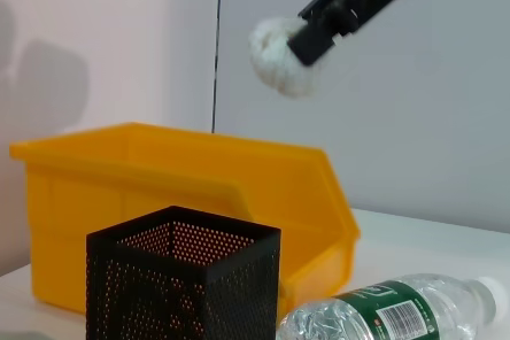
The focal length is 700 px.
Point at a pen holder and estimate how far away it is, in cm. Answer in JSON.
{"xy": [183, 281], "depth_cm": 30.8}
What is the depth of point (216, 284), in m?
0.310
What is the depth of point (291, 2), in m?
0.809
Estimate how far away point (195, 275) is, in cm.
30.4
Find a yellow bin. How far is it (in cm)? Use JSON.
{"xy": [91, 179], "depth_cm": 46.3}
